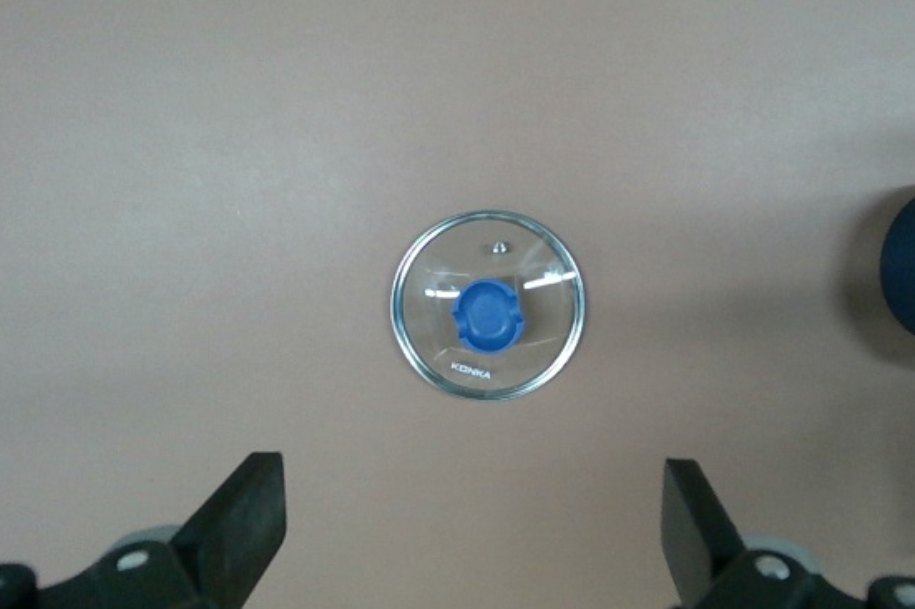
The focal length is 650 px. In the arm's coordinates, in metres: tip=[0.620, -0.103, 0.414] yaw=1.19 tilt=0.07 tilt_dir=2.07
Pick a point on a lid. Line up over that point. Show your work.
Lid: at (489, 304)
Where the gripper would land: (484, 314)
Offset right in the image ~ 0.003 m
Offset up in the image ~ 0.008 m
Image right, in the arm's axes = (cos(yaw), sin(yaw)) = (cos(1.19), sin(1.19)) = (0.372, 0.928)
Image up, in the arm's axes = (-sin(yaw), cos(yaw)) = (-0.928, 0.372)
Move = offset right * image right + offset up * image up = 0.003 * (0.372, 0.928) + 0.008 * (-0.928, 0.372) = (-0.006, 0.006) m
New position = tip + move = (0.620, -0.103) + (-0.006, 0.006) = (0.614, -0.097) m
Distance to move = sqrt((-0.006)**2 + 0.006**2) = 0.008 m
Lined up already (within 0.02 m)? 0.008 < 0.02, so yes
